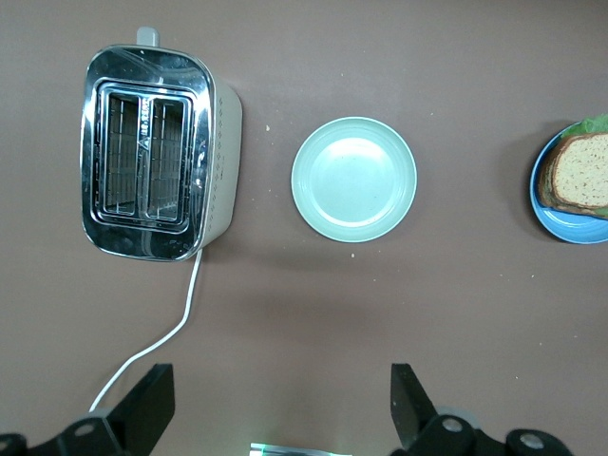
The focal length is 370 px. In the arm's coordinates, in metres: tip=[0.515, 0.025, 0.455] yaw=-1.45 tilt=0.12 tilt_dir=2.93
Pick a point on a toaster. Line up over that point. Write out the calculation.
Toaster: pixel (163, 119)
Spot straight below the gripper: (311, 215)
Error right in the image ≈ -0.169 m
Error up in the image ≈ 0.142 m
Image right, in the arm's axes = (cos(yaw), sin(yaw)) = (cos(-1.45), sin(-1.45)) = (0.121, -0.993)
Image up, in the arm's axes = (-sin(yaw), cos(yaw)) = (0.993, 0.121)
Move = error right · image right + error up · image up = -0.169 · (0.121, -0.993) + 0.142 · (0.993, 0.121) = (0.121, 0.185) m
Goal = tip + move = (0.515, 0.025) + (0.121, 0.185) = (0.636, 0.210) m
Length of the move = √(0.121² + 0.185²) = 0.221 m
Lined up to begin with (within 0.02 m)? 0.221 ≥ 0.02, so no
